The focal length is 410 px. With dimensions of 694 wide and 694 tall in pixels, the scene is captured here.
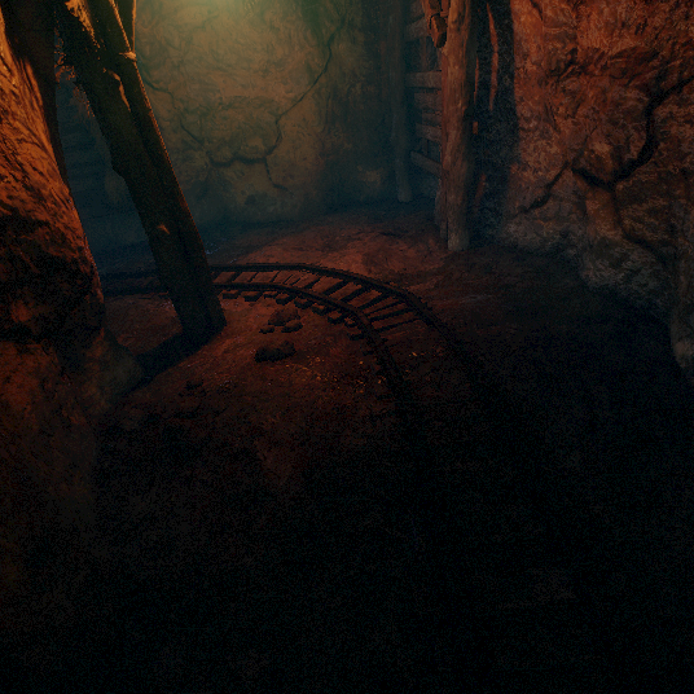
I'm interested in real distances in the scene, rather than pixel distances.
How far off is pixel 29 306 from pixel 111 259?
6.55 meters

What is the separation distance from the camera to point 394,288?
18.2 feet

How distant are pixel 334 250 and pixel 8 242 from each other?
507 centimetres

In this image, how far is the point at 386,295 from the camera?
5.72m

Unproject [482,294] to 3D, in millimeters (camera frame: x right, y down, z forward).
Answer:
(1761, -672, 5497)

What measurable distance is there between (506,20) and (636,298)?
382 centimetres

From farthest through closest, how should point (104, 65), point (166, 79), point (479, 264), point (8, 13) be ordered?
point (166, 79) → point (479, 264) → point (104, 65) → point (8, 13)

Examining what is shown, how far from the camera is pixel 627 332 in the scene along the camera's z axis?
4.35m

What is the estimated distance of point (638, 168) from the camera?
3986mm

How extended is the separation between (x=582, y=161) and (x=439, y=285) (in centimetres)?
215

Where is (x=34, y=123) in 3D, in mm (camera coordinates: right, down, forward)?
(-2445, -1734, 3279)

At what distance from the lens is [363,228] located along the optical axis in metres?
8.14

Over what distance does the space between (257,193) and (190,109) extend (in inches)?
77.8

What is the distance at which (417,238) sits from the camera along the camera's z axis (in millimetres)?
7285

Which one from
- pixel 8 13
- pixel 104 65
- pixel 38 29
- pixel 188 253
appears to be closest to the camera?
pixel 8 13

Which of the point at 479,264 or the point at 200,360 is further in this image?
the point at 479,264

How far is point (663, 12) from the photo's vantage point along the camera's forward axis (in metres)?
3.28

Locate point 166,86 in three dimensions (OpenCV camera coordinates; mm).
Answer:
(-3435, -4919, 8048)

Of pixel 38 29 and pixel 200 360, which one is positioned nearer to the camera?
pixel 38 29

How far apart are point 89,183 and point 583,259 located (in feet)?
30.2

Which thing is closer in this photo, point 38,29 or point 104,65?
point 38,29

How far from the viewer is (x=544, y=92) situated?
5158mm

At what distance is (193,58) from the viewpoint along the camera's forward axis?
799 centimetres
